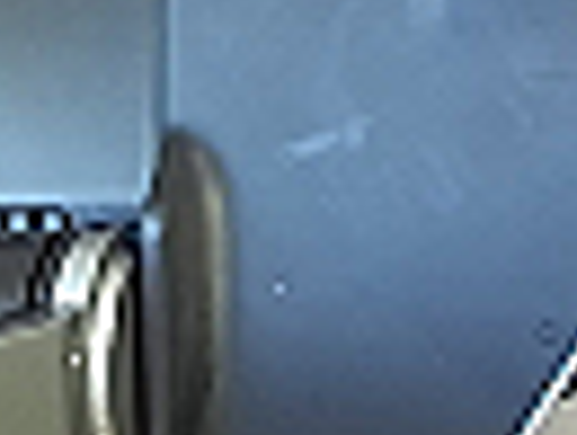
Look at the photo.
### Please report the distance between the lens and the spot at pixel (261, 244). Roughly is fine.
41 cm

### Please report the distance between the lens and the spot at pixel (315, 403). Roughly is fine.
41 cm

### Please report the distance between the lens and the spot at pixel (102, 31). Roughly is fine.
47 cm

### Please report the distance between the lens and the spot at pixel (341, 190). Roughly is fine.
42 cm

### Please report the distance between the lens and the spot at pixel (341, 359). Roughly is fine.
41 cm

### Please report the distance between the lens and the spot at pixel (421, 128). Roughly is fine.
42 cm

